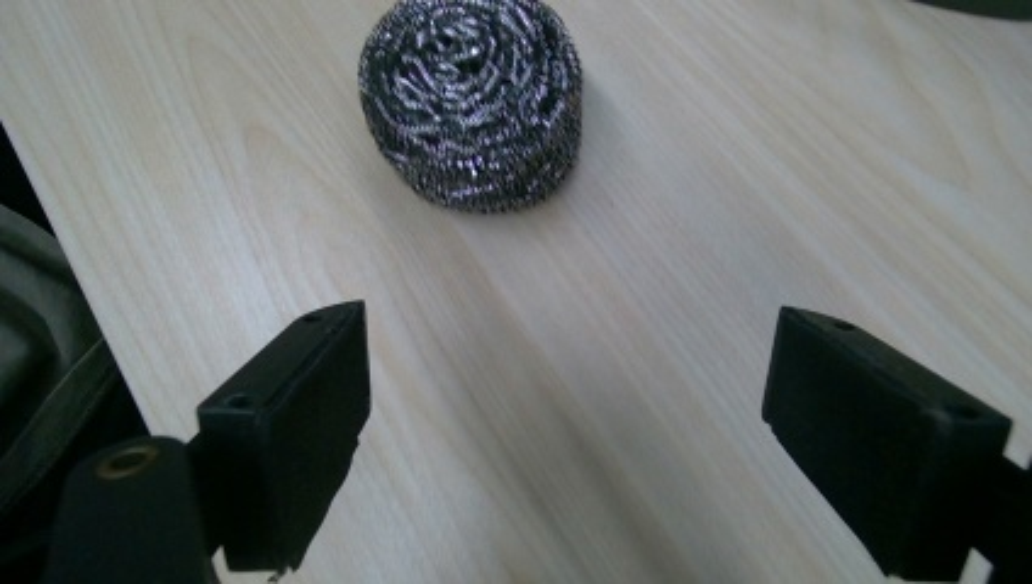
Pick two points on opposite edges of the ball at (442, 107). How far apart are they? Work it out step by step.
Actual size ≈ 5.5 cm
Endpoints: (363, 107), (580, 107)
Apparent size = 580 - 363 = 217 px
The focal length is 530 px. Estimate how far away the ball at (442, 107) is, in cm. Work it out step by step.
Depth = focal length * actual size / apparent size = 530 * 5.5 / 217 = 13.4 cm
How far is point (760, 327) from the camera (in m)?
0.15
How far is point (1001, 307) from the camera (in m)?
0.15
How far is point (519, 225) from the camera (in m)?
0.16
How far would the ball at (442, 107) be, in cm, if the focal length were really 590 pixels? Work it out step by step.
Depth = focal length * actual size / apparent size = 590 * 5.5 / 217 = 15.0 cm
